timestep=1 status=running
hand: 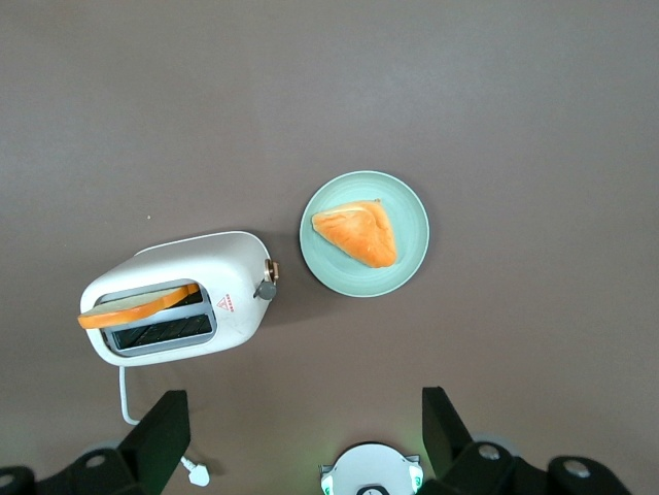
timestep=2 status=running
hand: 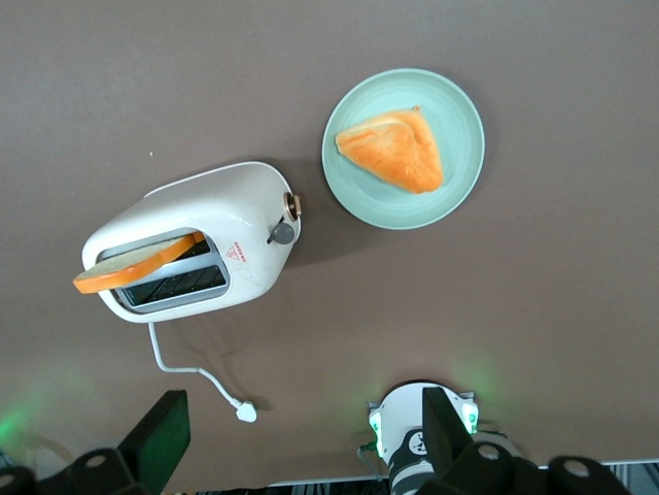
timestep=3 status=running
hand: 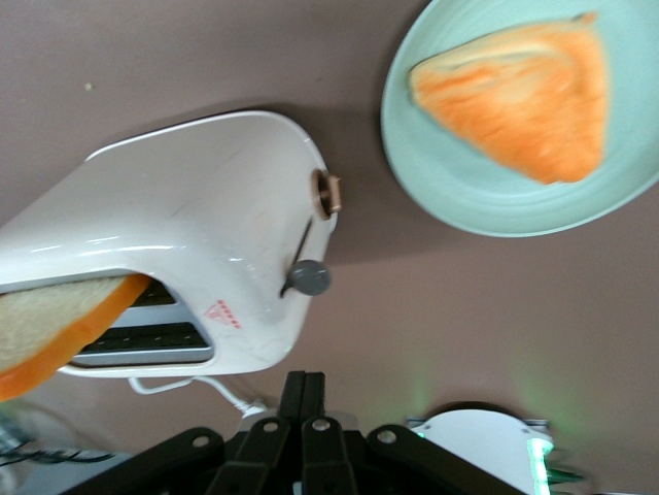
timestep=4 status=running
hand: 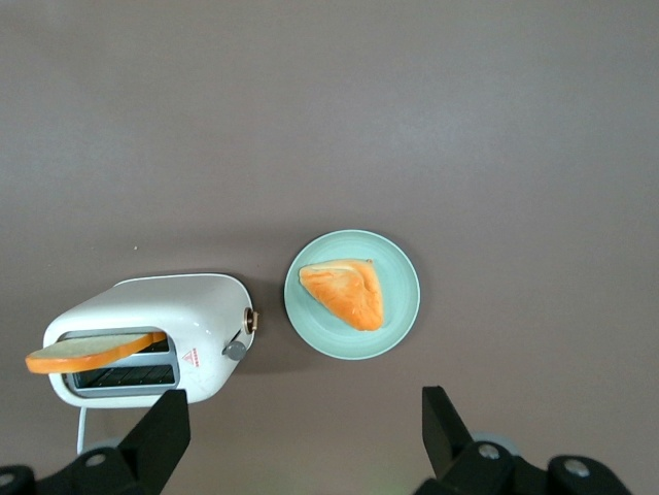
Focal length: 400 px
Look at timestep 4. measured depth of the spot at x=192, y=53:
22.2in.
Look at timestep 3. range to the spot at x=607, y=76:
9.3in.
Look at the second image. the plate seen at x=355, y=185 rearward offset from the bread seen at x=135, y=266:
6.5in.
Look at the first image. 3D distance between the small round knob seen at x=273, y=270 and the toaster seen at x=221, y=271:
5.1in.
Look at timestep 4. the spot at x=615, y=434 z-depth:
24.7in.
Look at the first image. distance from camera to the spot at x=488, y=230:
25.1in.
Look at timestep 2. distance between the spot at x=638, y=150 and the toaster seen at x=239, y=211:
19.2in.
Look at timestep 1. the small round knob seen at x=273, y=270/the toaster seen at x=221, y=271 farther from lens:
The small round knob.
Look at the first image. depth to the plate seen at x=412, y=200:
24.0in.
